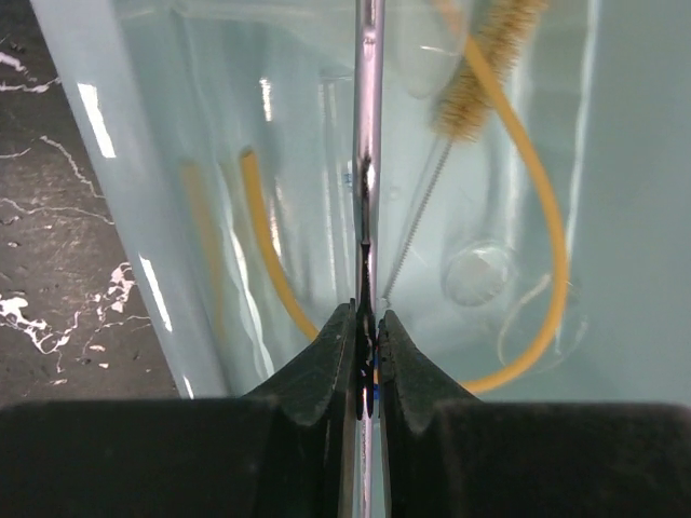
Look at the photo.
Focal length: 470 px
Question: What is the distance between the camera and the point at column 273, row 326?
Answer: It's about 27.4 cm away.

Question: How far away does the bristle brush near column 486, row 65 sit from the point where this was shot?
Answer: Approximately 22.4 cm.

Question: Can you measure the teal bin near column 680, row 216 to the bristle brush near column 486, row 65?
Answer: roughly 11.2 cm

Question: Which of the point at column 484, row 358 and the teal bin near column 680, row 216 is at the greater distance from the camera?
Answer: The point at column 484, row 358 is the farther one.

